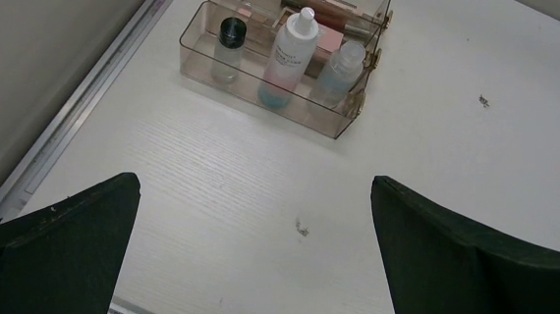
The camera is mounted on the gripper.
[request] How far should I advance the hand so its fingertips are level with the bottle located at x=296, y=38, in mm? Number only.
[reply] 235
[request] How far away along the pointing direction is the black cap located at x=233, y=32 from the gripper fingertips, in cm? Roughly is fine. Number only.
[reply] 27
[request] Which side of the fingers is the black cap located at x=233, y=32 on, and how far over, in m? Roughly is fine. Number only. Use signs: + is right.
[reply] -0.03
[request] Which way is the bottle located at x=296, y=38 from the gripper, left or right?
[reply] right
